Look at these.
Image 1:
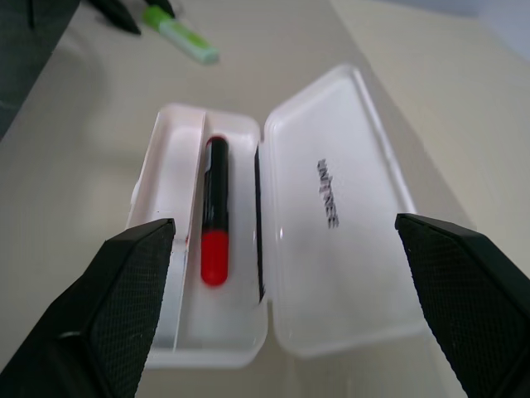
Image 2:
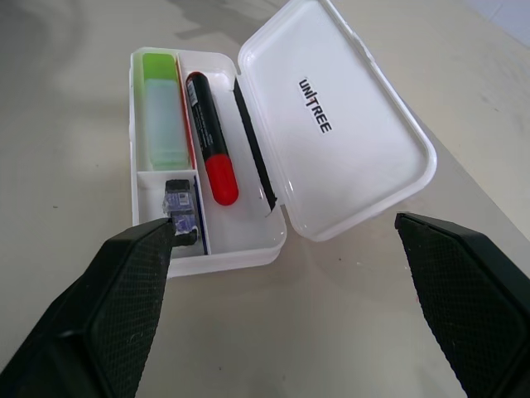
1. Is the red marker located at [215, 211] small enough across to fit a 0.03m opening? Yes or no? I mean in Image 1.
Yes.
